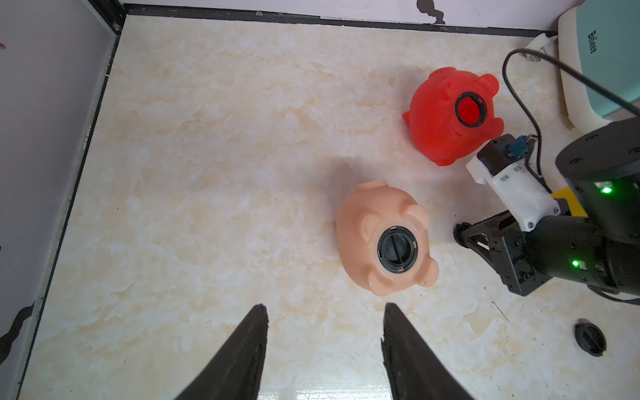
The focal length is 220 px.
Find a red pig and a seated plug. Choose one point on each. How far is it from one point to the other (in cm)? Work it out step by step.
Red pig: pixel (450, 118), depth ≈ 28.0 cm
Seated plug: pixel (397, 249), depth ≈ 22.8 cm
Offset across the image ≈ 16.4 cm
Depth offset = 28.0 - 22.8 = 5.2 cm
Total distance = √(offset across the image² + depth offset²) = √(16.4² + 5.2²) = 17.2 cm
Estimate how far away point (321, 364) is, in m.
0.275
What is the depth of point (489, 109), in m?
0.286
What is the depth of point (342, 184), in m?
0.340
